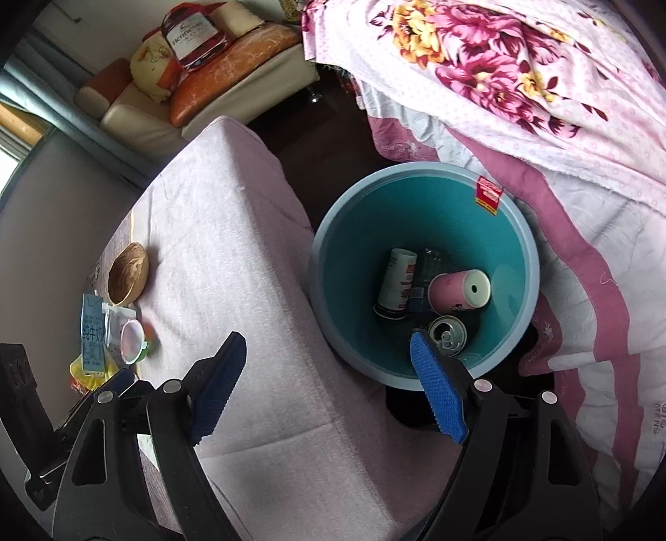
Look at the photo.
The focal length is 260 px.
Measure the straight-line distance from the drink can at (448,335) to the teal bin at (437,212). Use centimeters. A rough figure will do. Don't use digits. sixteen centimetres
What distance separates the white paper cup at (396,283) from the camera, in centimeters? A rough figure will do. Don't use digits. forty centimetres
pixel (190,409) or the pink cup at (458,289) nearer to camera pixel (190,409)
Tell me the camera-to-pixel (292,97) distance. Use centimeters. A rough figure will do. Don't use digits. one hundred twelve centimetres
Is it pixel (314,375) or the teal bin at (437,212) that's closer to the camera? pixel (314,375)
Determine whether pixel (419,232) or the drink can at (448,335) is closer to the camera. the drink can at (448,335)
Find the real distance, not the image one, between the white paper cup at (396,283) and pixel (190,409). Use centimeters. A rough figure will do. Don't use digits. thirty-seven centimetres
